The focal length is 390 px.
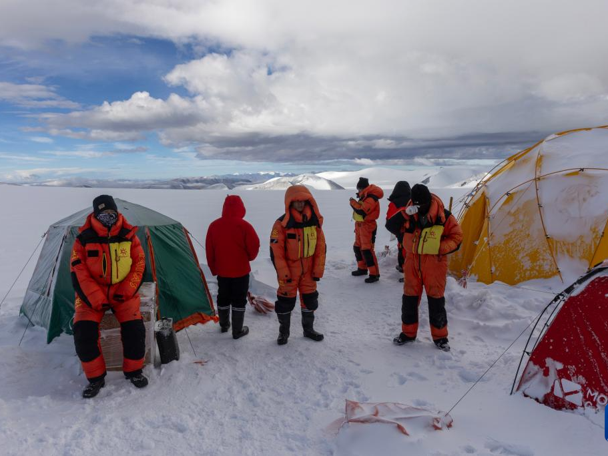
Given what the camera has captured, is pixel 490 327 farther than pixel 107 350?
Yes

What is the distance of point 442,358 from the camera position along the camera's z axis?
14.2 ft

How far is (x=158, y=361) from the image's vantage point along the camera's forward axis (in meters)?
4.34

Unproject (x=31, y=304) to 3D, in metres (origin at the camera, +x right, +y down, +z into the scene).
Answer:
(-3.67, 1.04, 5.35)

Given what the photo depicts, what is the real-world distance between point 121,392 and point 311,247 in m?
2.43

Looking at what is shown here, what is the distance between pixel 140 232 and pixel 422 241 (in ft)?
11.6

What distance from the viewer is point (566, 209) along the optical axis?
645 centimetres

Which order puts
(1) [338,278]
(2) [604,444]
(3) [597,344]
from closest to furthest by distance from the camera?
1. (2) [604,444]
2. (3) [597,344]
3. (1) [338,278]

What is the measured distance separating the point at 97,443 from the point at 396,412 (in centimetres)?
229

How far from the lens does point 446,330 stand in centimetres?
456

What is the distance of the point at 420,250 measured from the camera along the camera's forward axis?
4.43 m

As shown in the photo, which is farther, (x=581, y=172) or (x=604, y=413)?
(x=581, y=172)

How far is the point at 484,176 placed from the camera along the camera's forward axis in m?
8.39

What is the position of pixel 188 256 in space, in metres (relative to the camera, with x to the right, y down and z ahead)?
(-1.59, 0.40, 5.40)

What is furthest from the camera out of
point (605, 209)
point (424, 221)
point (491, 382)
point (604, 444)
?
point (605, 209)

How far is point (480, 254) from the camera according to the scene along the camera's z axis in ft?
23.4

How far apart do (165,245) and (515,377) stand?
14.1 feet

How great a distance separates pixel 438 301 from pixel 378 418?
79.0 inches

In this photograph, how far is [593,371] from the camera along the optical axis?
2994mm

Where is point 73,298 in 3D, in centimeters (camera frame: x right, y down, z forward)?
(-283, 87, 485)

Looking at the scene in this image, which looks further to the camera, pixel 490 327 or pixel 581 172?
pixel 581 172

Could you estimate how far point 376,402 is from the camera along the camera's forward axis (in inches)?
136

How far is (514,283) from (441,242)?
3264 mm
